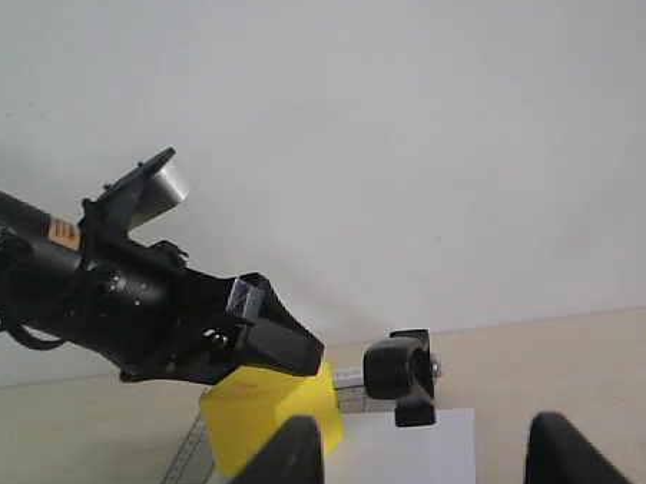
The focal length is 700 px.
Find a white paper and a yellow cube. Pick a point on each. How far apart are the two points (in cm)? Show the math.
White paper: at (383, 468), depth ≈ 45.8 cm
Yellow cube: at (252, 401), depth ≈ 43.4 cm
Difference across the image ≈ 9.2 cm
Depth difference = 45.8 - 43.4 = 2.4 cm
Distance = sqrt(difference across the image^2 + depth difference^2) = sqrt(9.2^2 + 2.4^2) = 9.5 cm
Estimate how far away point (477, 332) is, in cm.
71.1
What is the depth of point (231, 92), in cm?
61.3
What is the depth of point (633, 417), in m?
0.54
